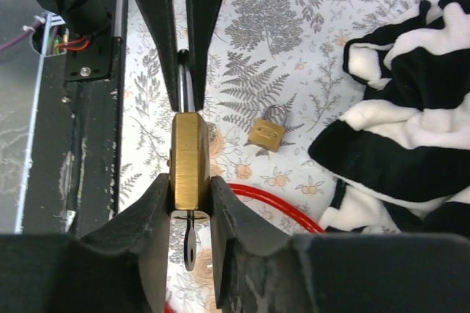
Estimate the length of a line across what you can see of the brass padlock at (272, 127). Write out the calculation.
Physical size ≈ 3.7 cm
Edge pixels: (255, 120), (284, 132)
Apparent size = √((284 − 255)² + (132 − 120)²) = 31 px
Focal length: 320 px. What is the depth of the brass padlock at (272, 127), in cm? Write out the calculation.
Depth = focal length × physical size / apparent size = 320 × 3.7 / 31 = 38.2 cm
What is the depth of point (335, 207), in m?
0.310
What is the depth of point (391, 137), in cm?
30.7
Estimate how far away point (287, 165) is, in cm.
37.2
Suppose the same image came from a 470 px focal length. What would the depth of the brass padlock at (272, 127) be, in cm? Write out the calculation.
Depth = focal length × physical size / apparent size = 470 × 3.7 / 31 = 56.1 cm
